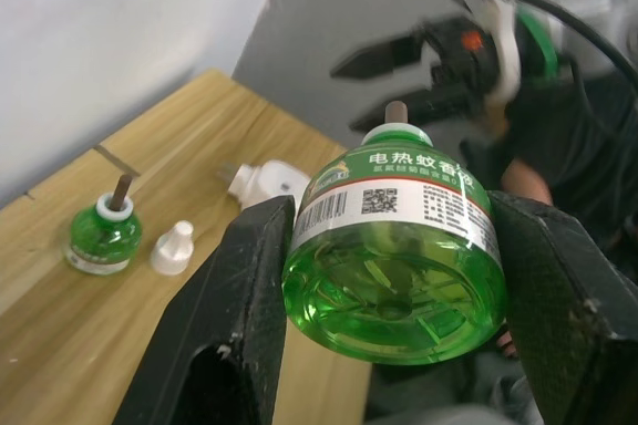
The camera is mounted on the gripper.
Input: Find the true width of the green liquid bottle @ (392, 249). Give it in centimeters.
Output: 4.8 cm
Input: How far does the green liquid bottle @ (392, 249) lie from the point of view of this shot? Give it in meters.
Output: 0.074 m
